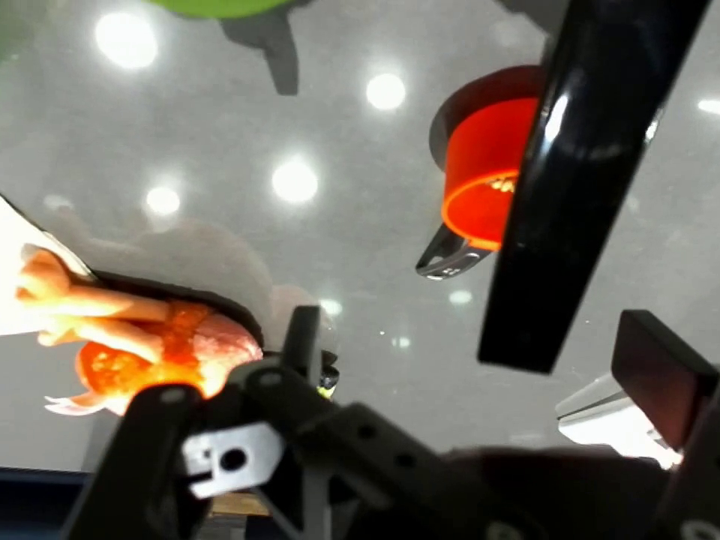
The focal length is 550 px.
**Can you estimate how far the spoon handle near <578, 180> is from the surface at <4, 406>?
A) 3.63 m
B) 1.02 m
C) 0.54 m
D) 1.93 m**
C) 0.54 m

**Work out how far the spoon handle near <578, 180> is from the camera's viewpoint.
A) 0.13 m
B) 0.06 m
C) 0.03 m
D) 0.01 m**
A) 0.13 m

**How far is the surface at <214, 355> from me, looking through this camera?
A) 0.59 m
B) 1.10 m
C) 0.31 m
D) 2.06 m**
C) 0.31 m

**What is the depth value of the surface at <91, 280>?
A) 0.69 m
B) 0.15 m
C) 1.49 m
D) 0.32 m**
D) 0.32 m

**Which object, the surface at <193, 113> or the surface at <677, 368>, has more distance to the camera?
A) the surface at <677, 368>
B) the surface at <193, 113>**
B) the surface at <193, 113>

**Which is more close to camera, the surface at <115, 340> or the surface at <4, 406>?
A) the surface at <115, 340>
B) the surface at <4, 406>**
A) the surface at <115, 340>

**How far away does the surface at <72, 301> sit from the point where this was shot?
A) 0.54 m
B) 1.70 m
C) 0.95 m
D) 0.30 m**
D) 0.30 m

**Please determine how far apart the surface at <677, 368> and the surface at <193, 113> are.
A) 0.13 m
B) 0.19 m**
B) 0.19 m

